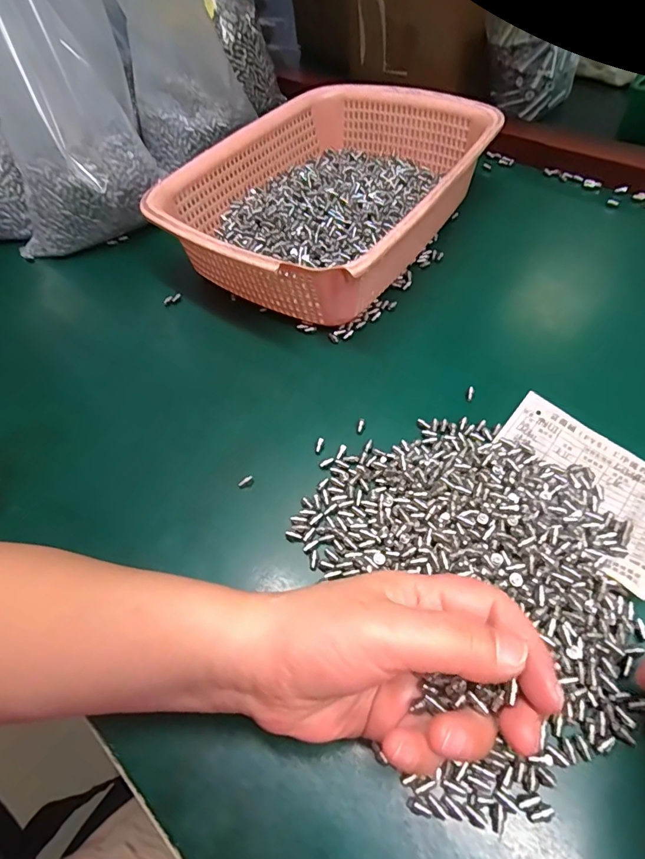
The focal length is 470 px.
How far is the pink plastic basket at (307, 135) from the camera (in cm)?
42.5
